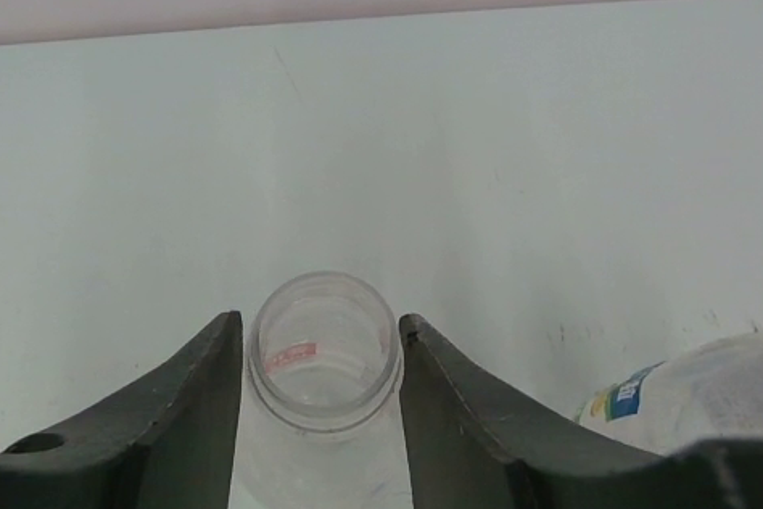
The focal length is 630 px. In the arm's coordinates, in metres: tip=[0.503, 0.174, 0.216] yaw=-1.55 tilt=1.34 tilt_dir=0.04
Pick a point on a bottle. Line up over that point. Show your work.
Bottle: at (752, 385)
Going straight down, the gripper lands at: (345, 455)
Offset right in the picture ≈ 0.119 m
Offset up in the picture ≈ -0.006 m (as if seen from straight overhead; perspective puts the point's pixel above the landing spot)
Picture right, in the arm's axes = (cos(yaw), sin(yaw)) = (cos(-1.55), sin(-1.55)) = (0.021, -1.000)
Picture up, in the arm's axes = (-sin(yaw), cos(yaw)) = (1.000, 0.021)
Move = offset right × picture right + offset up × picture up = 0.119 × (0.021, -1.000) + (-0.006) × (1.000, 0.021) = (-0.004, -0.119) m
Goal = tip + move = (0.503, 0.174) + (-0.004, -0.119) = (0.499, 0.055) m
Distance to move = √((-0.004)² + (-0.119)²) = 0.119 m
Lined up before the move (within 0.02 m)? 0.119 ≥ 0.02, so no
